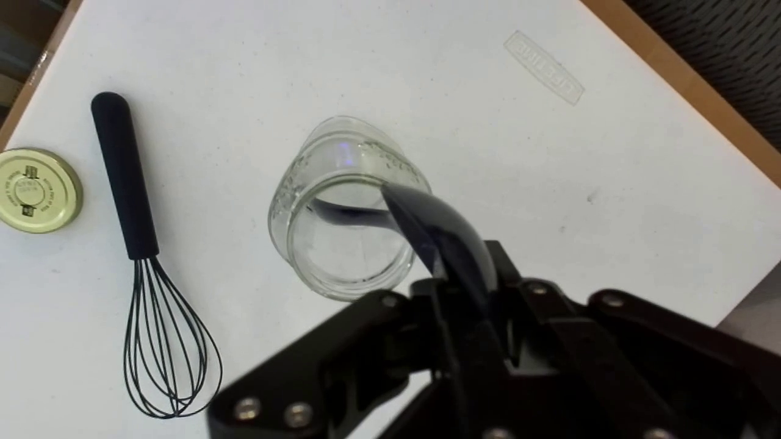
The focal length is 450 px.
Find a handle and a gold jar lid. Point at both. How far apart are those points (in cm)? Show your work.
Handle: at (112, 117), depth ≈ 32.2 cm
Gold jar lid: at (39, 180), depth ≈ 33.9 cm
Difference across the image ≈ 7.9 cm
Depth difference = 33.9 − 32.2 = 1.7 cm
Distance = √(difference across the image² + depth difference²) = √(7.9² + 1.7²) = 8.1 cm
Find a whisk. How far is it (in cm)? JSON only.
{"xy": [169, 340], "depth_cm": 39.6}
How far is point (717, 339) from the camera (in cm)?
10.4
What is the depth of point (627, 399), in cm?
7.7
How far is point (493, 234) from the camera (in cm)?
39.9
